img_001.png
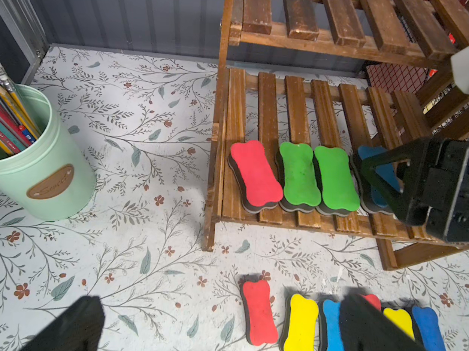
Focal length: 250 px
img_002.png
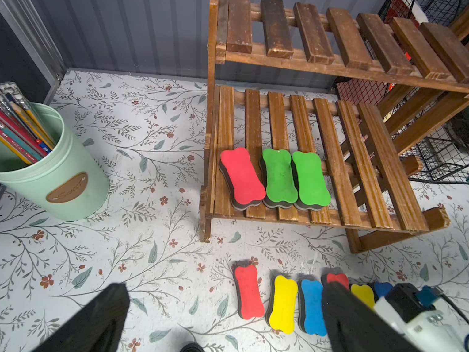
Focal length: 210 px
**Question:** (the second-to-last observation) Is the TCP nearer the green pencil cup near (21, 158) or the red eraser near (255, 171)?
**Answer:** the red eraser

